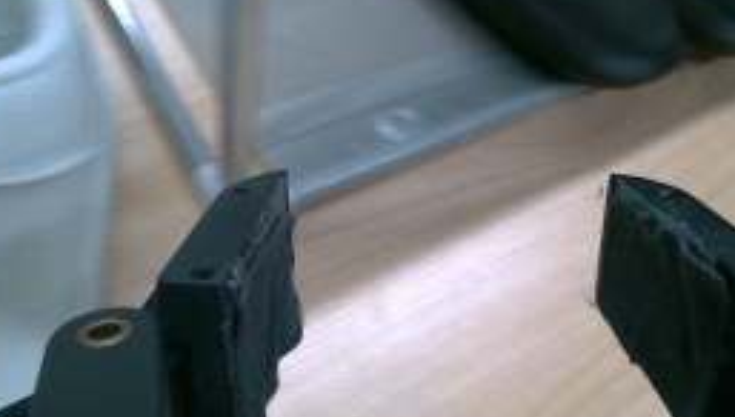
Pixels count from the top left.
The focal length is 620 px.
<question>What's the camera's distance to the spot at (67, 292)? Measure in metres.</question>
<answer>The spot at (67, 292) sits about 0.178 m away.</answer>
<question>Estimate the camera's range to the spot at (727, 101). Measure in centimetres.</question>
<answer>It's 33.0 cm away.</answer>
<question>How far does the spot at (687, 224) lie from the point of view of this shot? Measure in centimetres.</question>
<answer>It's about 8.4 cm away.</answer>
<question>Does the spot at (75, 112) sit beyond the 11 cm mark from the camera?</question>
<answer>Yes.</answer>
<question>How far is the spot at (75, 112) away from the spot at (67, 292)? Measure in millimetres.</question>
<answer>Straight line: 52 mm.</answer>
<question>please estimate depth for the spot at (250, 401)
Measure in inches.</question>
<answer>Maybe 3.2 in.</answer>
